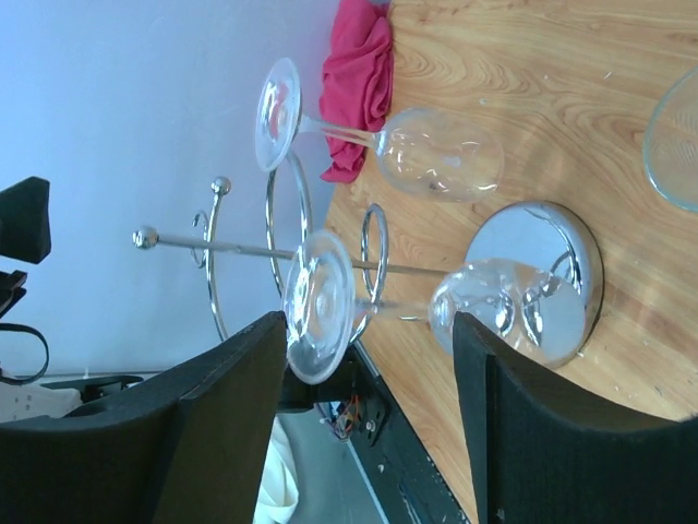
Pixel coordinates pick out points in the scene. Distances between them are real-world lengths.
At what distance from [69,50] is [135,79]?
79 mm

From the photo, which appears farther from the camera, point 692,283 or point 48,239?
point 48,239

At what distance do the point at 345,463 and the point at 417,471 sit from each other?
7.01 inches

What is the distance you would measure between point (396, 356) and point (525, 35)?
38.2cm

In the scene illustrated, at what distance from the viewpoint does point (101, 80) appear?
656mm

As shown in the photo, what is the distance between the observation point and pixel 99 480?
56 millimetres

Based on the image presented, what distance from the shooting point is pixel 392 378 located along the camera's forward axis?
0.586 m

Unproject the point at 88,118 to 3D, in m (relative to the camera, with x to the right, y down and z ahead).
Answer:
(-0.357, -0.198, 0.673)

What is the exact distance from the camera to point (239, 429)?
0.102 metres

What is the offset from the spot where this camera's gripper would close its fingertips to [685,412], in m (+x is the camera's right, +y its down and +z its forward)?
(0.208, 0.077, 0.131)

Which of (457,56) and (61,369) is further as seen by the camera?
(61,369)

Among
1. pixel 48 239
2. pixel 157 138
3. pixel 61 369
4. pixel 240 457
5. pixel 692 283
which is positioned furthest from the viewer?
pixel 61 369

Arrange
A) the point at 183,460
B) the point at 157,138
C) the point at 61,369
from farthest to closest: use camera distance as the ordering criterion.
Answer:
the point at 61,369, the point at 157,138, the point at 183,460

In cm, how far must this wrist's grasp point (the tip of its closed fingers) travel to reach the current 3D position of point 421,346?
40.4

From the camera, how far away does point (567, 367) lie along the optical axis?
361 mm

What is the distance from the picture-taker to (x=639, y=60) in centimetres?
32.6

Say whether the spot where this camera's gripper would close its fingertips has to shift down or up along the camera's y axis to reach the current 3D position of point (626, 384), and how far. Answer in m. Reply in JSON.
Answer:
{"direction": "down", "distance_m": 0.069}

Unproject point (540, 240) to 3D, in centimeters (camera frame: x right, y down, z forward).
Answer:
(15.5, -1.7, 36.8)

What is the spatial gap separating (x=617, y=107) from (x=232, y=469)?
368mm

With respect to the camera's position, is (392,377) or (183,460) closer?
(183,460)

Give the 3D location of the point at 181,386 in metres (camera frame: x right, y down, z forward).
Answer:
(-0.030, 0.023, 0.088)

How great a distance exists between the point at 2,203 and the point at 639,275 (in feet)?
1.551

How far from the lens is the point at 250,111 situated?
74.3cm

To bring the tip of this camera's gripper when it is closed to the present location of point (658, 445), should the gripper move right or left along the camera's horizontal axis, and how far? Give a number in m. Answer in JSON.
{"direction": "right", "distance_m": 0.021}

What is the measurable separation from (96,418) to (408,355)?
0.513 meters

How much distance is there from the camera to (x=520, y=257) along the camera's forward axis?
1.267 feet

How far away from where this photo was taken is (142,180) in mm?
740
